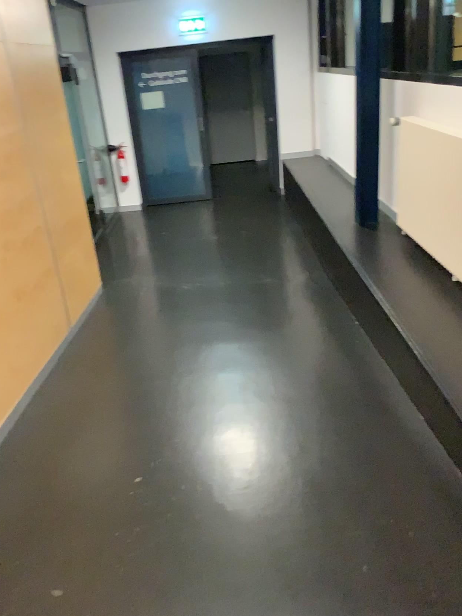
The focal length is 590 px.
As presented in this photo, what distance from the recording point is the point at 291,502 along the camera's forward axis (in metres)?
2.22

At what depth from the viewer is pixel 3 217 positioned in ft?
10.4

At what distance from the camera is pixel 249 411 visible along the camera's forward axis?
2953 millimetres

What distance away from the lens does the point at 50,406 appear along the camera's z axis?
322 centimetres

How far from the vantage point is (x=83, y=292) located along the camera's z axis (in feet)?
15.8

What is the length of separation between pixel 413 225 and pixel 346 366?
1164mm

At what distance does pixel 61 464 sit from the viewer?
2626 millimetres

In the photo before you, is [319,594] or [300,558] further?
[300,558]

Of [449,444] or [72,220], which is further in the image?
[72,220]

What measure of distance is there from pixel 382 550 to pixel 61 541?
1.14 m

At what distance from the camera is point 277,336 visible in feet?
12.7

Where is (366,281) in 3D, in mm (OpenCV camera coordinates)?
(849, -167, 3701)

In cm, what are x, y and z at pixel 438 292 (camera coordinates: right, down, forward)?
(115, -9, 329)

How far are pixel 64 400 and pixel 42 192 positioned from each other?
1521 mm

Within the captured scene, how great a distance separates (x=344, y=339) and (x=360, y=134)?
167cm

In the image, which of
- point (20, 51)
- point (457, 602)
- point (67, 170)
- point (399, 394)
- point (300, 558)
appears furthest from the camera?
point (67, 170)

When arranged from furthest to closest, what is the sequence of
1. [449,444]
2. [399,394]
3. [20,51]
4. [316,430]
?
1. [20,51]
2. [399,394]
3. [316,430]
4. [449,444]

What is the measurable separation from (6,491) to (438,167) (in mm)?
2759

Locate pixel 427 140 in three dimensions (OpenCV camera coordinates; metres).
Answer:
(1.14, -0.97, 3.44)

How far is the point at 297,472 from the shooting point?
2.41 meters

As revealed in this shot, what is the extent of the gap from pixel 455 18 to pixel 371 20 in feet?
1.87

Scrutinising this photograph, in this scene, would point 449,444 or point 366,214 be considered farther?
point 366,214

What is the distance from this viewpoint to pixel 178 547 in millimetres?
2047
